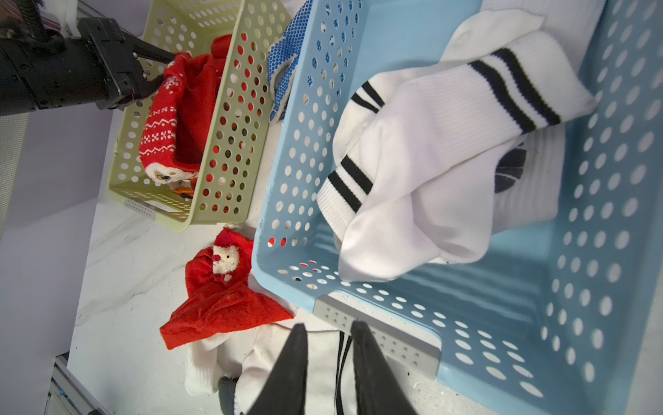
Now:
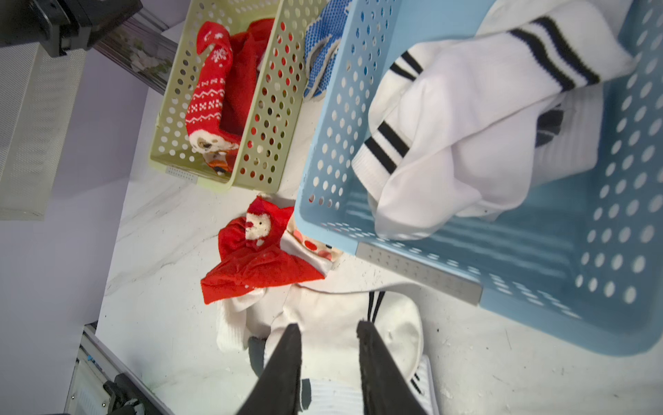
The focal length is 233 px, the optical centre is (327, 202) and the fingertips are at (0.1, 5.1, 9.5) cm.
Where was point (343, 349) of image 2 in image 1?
[312, 394]
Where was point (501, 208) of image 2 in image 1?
[462, 261]
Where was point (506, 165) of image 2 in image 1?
[467, 214]
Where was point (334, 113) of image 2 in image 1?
[291, 150]
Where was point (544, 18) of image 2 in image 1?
[505, 50]
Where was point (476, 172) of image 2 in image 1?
[437, 221]
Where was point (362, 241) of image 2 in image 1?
[319, 298]
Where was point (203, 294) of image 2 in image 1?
[165, 341]
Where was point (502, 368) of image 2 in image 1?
out of view
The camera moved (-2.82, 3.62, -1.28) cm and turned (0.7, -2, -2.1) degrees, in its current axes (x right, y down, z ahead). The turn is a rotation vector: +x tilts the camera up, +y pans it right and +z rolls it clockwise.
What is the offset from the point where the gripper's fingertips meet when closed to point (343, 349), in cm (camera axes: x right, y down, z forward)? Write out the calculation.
Match in image 1: (312, 394)
Lens distortion: small
Without the rotation = (312, 394) rotated by (-0.7, 2, 2.1) degrees = (313, 398)
Disparity in y = 398 − 349 = 49 px
Pixels from centre = 398 − 202 = 196 px
Depth = (focal length × move down − pixels from centre × move ahead) ÷ disparity = (233 × 3.62 − 196 × (-1.28)) ÷ 49 = (843.46 − (-250.88)) ÷ 49 = 1094.34 ÷ 49 = 22.3 cm
Right of the camera ≈ 1.6 cm
Down from the camera ≈ 13.1 cm
Offset = (right, down, depth) − fingertips = (1.6, 13.1, 22.3) − (0.1, 5.1, 9.5) = (1.5, 8.0, 12.8) cm
Between the fingers? no
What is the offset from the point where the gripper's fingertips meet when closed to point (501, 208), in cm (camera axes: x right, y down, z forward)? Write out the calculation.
Match in image 1: (462, 261)
Lens distortion: small
Without the rotation = (462, 261) rotated by (-0.7, 2, 2.1) degrees = (471, 271)
Disparity in y = 271 − 208 = 63 px
Pixels from centre = 271 − 202 = 69 px
Depth = (focal length × move down − pixels from centre × move ahead) ÷ disparity = (233 × 3.62 − 69 × (-1.28)) ÷ 63 = (843.46 − (-88.32)) ÷ 63 = 931.78 ÷ 63 = 14.8 cm
Right of the camera = (x − centre x) × depth ÷ focal length = (501 − 327) × 14.8 ÷ 233 = 11.1 cm
Down from the camera = (y − centre y) × depth ÷ focal length = (208 − 202) × 14.8 ÷ 233 = 0.4 cm
Offset = (right, down, depth) − fingertips = (11.1, 0.4, 14.8) − (0.1, 5.1, 9.5) = (11.0, -4.7, 5.3) cm
Between the fingers? no
